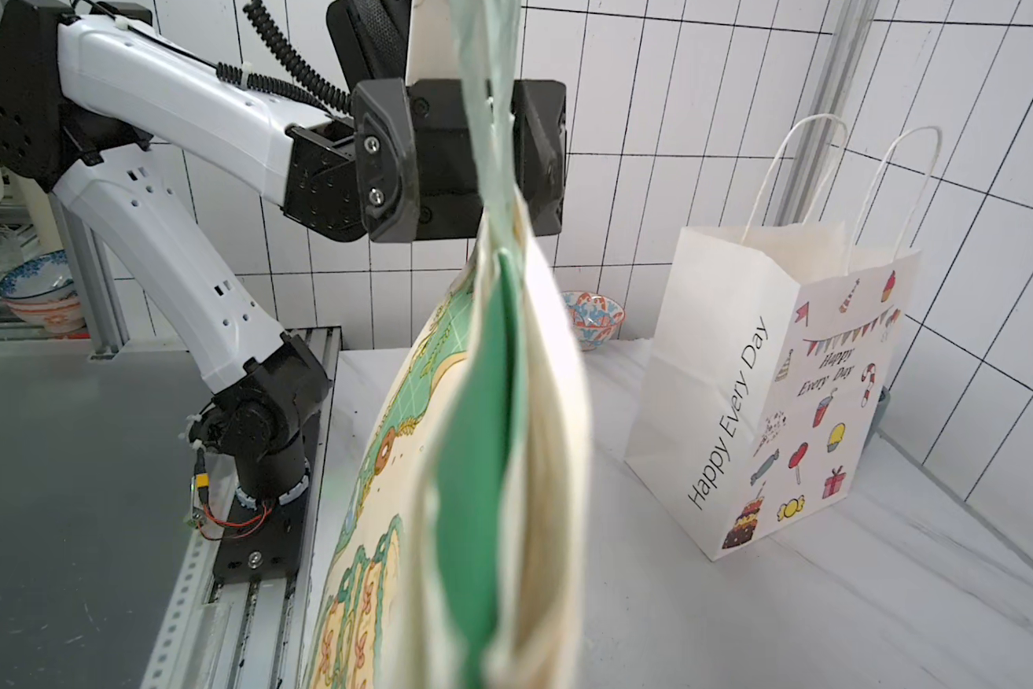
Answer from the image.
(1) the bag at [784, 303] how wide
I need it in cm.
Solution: 23.1
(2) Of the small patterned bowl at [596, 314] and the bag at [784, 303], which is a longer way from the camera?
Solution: small patterned bowl
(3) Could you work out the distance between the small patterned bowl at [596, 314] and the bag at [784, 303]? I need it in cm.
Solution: 41.3
